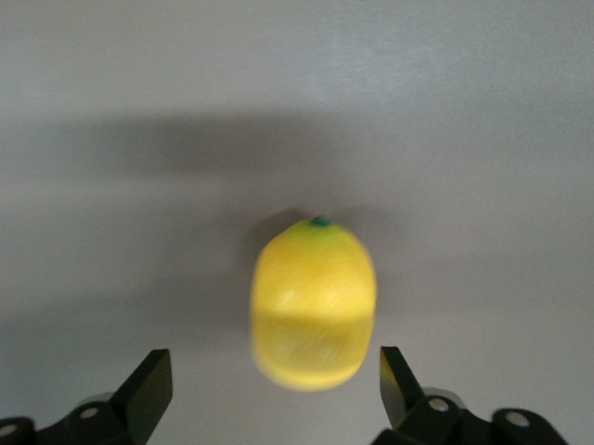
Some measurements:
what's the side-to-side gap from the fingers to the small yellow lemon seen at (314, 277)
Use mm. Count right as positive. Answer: +17
